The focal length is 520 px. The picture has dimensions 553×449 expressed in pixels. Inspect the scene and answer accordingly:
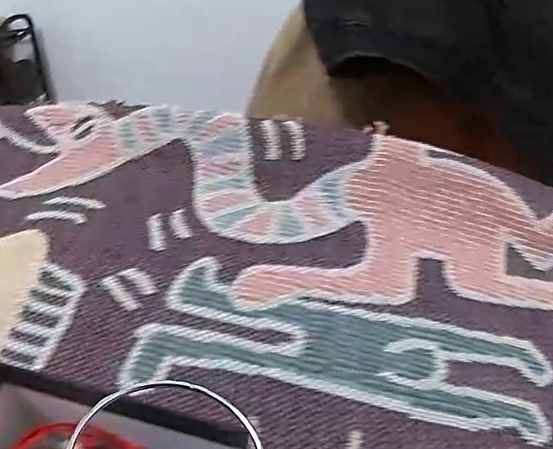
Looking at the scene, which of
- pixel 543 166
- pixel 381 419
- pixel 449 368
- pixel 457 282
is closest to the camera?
pixel 381 419

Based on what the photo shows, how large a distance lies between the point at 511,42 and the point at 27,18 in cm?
158.6

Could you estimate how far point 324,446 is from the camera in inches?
8.52

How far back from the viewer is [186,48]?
1.64 metres

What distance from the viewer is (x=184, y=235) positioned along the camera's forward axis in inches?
12.45

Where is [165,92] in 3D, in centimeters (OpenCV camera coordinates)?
(-36.5, -47.1, 175.9)

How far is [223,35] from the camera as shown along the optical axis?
1591 millimetres

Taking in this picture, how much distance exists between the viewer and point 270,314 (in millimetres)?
273

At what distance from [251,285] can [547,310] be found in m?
0.19

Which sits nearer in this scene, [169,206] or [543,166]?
[169,206]

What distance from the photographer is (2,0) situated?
154.6 centimetres

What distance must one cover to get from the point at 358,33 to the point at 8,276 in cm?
38.1

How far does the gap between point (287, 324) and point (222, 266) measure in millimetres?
54

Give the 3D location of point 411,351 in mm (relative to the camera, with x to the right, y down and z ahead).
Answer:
(73, 63, 263)

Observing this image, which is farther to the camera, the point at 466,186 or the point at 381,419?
the point at 466,186

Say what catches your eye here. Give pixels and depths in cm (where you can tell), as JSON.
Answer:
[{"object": "patterned purple cloth", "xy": [322, 309], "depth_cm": 27.9}, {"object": "black jacket", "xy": [490, 39], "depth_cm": 48.8}, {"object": "thin silver bangle", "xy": [243, 426]}]

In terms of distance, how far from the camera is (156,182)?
355 mm

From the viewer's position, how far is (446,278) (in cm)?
30.9
